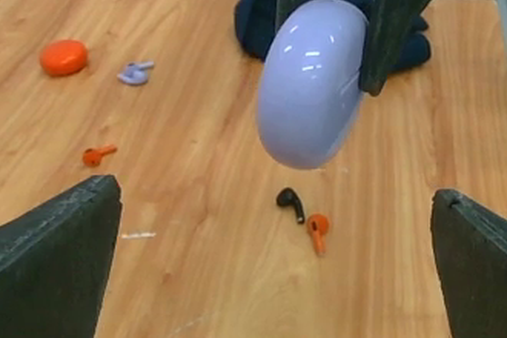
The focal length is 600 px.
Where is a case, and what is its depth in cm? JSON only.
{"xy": [312, 83], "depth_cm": 15.3}
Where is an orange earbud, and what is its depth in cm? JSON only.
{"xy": [318, 231], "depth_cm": 43.9}
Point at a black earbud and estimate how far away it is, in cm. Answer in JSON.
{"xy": [292, 202], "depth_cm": 46.5}
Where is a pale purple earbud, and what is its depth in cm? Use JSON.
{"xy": [135, 71], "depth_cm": 61.4}
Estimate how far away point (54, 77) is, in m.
0.621
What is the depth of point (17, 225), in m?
0.110
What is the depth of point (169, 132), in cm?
54.4
